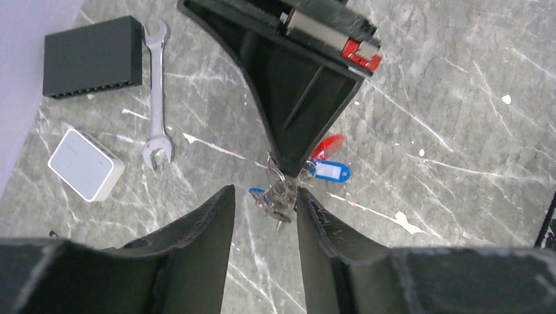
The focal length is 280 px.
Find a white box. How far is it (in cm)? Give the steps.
Location: (89, 168)
Edges: (69, 185), (103, 145)
Span in pixels = √((103 − 69)² + (185 − 145)²) = 52 px
Real span ≈ 7.5 cm
Distance = focal length × real span / span in pixels = 280 × 7.5 / 52 = 40.4 cm
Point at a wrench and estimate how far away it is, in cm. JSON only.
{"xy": [158, 142], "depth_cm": 39.7}
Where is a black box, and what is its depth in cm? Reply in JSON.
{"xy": [93, 55], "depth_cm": 41.9}
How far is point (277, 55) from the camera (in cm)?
15.6
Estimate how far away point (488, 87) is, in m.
0.32
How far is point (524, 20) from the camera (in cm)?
31.5
